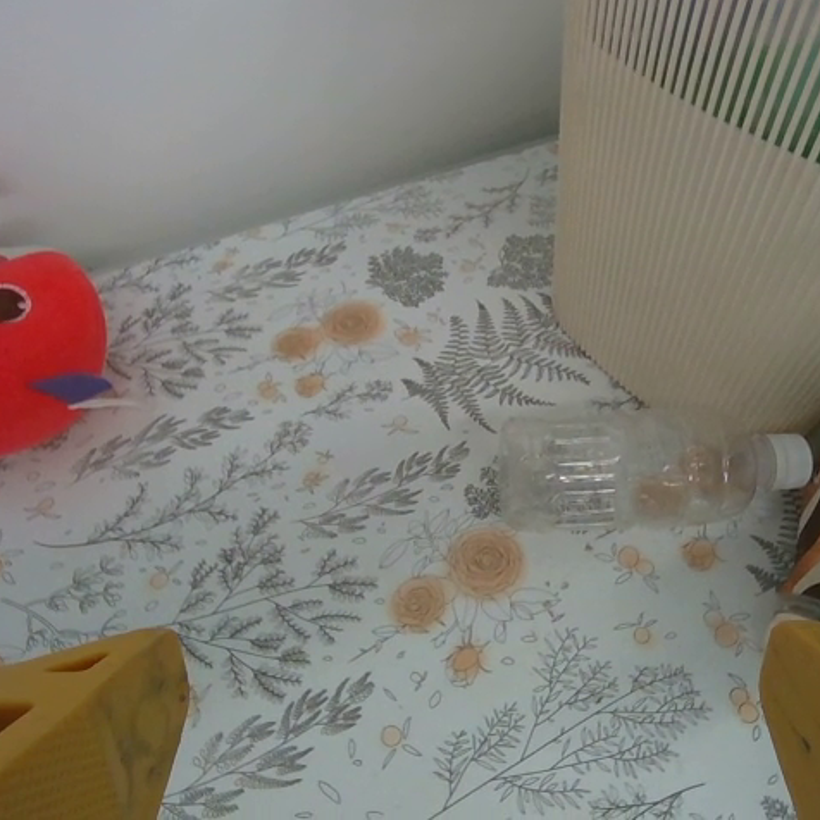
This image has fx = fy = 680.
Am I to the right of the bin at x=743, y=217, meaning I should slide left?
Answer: No
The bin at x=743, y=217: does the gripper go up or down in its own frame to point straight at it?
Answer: Up
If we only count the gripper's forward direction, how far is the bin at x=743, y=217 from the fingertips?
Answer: 0.224 meters
